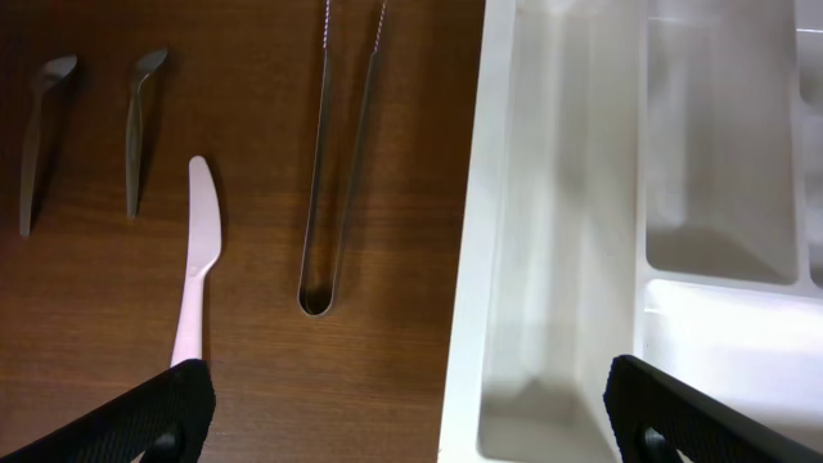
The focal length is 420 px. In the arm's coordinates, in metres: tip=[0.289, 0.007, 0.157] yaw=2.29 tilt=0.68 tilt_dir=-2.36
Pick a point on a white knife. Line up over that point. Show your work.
White knife: at (203, 210)
Spot straight below the gripper: (422, 347)
Offset right in the image ≈ -0.146 m
Offset up in the image ≈ 0.087 m
Image right, in the arm's axes = (cos(yaw), sin(yaw)) = (cos(2.29), sin(2.29)) = (-0.659, 0.752)
Image up, in the arm's axes = (-sin(yaw), cos(yaw)) = (-0.752, -0.659)
Move = offset right × image right + offset up × image up = -0.146 × (-0.659, 0.752) + 0.087 × (-0.752, -0.659) = (0.031, -0.167) m
Goal = tip + move = (0.289, 0.007) + (0.031, -0.167) = (0.320, -0.160) m
Distance to move = √(0.031² + (-0.167)²) = 0.170 m
Lined up before the move (within 0.02 m)? 0.170 ≥ 0.02, so no
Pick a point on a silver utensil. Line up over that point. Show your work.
Silver utensil: at (58, 68)
Spot straight below the gripper: (422, 347)
Offset right in the image ≈ -0.265 m
Offset up in the image ≈ 0.192 m
Image right, in the arm's axes = (cos(yaw), sin(yaw)) = (cos(2.29), sin(2.29)) = (-0.659, 0.752)
Image up, in the arm's axes = (-sin(yaw), cos(yaw)) = (-0.752, -0.659)
Move = offset right × image right + offset up × image up = -0.265 × (-0.659, 0.752) + 0.192 × (-0.752, -0.659) = (0.030, -0.326) m
Goal = tip + move = (0.289, 0.007) + (0.030, -0.326) = (0.319, -0.319) m
Distance to move = √(0.030² + (-0.326)²) = 0.327 m
Lined up before the move (within 0.02 m)? 0.327 ≥ 0.02, so no
